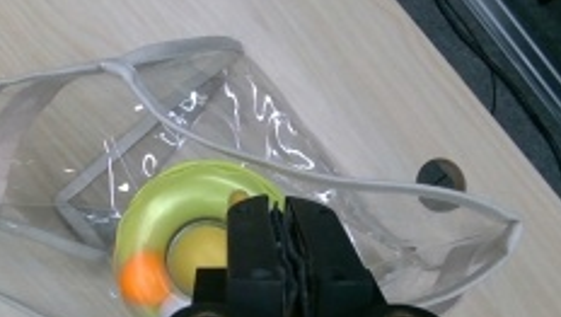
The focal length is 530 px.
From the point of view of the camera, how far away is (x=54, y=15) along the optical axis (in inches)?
17.03

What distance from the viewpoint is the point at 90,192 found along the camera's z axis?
415 millimetres

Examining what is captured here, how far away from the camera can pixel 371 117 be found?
492 millimetres

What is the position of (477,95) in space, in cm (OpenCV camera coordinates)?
(45.3, -14.2, 128.7)

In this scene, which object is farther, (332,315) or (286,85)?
(286,85)

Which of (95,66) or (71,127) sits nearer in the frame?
(95,66)

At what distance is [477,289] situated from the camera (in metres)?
0.49

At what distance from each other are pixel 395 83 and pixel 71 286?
336 millimetres

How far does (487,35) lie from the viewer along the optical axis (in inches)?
51.65

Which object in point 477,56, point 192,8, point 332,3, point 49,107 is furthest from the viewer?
point 477,56

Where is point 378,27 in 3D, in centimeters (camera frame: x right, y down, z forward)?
(8.8, -11.9, 50.6)

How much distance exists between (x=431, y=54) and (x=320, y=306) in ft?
1.55

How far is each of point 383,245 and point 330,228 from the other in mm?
381

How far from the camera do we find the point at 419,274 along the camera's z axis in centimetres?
47.4

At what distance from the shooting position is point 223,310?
2.94 inches

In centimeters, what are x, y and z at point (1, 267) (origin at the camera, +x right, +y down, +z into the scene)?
(-22.2, 8.6, 39.2)

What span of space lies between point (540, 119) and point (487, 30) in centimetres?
24.6

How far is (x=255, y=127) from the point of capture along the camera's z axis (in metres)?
0.46

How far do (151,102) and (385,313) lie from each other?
214 millimetres

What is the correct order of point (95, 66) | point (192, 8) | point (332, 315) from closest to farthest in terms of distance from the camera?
point (332, 315) < point (95, 66) < point (192, 8)

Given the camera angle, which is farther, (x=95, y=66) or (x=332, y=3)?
(x=332, y=3)

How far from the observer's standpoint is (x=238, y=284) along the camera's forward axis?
0.265 feet

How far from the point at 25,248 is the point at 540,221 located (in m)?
0.47
